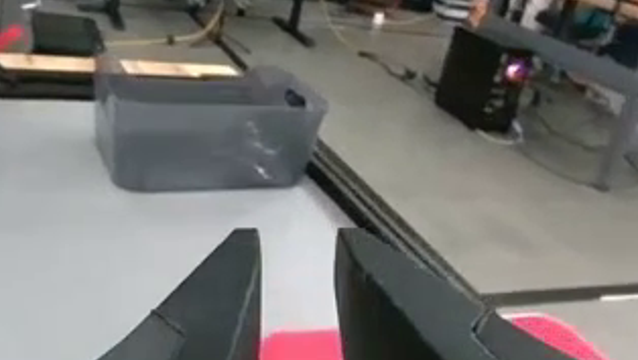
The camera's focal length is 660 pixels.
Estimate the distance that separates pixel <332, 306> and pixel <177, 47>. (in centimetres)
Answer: Around 358 cm
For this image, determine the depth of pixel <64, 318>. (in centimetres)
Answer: Around 38 cm
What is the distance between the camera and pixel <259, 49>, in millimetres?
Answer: Around 4233 mm
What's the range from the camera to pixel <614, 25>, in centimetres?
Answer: Around 339 cm
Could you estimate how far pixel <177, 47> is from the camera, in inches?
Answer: Around 150 in
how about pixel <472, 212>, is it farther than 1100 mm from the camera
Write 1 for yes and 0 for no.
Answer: 1
